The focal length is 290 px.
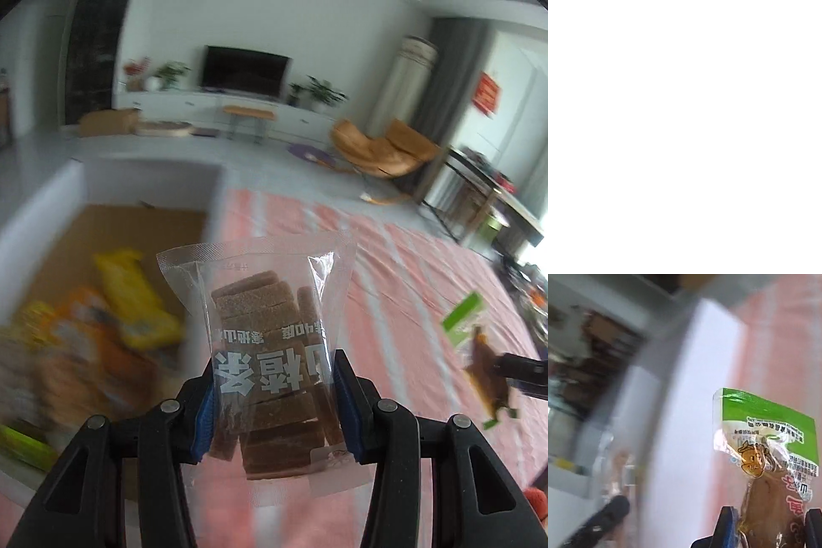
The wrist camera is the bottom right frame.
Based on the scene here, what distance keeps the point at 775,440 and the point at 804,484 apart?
0.084 ft

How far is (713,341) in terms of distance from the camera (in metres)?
0.497

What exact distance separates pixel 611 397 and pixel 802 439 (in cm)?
405.7

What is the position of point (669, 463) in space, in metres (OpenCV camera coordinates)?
(-0.023, 0.071, 0.390)

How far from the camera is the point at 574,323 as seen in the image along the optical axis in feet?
14.951

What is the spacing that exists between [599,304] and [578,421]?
78.43 inches

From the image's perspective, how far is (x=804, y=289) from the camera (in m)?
0.427

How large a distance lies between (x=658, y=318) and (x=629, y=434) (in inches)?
134.76

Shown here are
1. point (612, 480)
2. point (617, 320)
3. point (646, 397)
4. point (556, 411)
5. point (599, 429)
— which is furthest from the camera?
point (556, 411)

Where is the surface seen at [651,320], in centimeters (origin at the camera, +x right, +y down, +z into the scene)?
(-55.3, -132.3, 413.1)

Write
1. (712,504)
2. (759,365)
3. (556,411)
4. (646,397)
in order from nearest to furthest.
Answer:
(712,504), (759,365), (646,397), (556,411)

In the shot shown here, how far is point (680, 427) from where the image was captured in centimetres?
41.5

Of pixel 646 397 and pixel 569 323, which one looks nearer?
pixel 646 397

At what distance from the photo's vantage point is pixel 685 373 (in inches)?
17.51

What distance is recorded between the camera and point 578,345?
4625 millimetres

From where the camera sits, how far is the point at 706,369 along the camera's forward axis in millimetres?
472

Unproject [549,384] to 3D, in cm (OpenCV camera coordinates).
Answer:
(-249.1, -51.4, 479.9)

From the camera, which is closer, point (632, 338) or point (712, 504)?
point (712, 504)

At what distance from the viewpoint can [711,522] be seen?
378 millimetres

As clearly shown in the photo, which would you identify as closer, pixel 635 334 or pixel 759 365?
pixel 759 365

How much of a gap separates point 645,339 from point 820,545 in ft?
13.044

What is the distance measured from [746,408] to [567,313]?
504.2 centimetres

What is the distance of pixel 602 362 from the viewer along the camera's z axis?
170.73 inches
